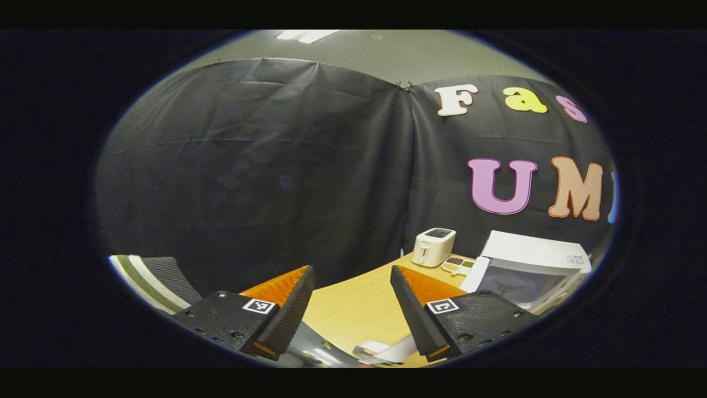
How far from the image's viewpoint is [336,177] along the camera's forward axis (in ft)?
2.394

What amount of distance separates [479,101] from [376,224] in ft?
2.969

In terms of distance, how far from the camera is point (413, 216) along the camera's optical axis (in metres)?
0.943

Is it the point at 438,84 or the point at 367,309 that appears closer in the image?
the point at 367,309

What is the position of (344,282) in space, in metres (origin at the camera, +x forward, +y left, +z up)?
(0.541, 0.029, -0.314)

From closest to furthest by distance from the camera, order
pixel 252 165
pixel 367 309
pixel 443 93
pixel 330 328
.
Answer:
pixel 330 328 < pixel 367 309 < pixel 252 165 < pixel 443 93

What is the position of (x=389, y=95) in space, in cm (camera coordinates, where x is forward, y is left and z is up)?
(83.8, -21.4, 69.7)

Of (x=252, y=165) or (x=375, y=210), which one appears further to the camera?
(x=375, y=210)

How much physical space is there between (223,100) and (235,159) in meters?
0.293

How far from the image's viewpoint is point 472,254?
0.685 metres

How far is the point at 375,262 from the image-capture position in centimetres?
95.2

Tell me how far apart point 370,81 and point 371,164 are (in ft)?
1.811

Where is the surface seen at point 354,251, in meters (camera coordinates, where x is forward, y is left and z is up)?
(0.832, -0.009, -0.284)

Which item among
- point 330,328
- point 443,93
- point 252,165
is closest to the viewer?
point 330,328

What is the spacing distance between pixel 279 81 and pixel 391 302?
100.8 cm

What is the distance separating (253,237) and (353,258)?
0.498 metres

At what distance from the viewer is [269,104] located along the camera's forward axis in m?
0.536

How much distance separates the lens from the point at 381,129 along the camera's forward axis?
807 mm

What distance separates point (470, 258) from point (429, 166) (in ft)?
1.922

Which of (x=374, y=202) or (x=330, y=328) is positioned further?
(x=374, y=202)

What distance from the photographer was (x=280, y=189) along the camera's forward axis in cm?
61.6

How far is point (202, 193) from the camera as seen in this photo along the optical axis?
45.6 cm

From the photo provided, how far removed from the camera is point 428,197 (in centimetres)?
86.9
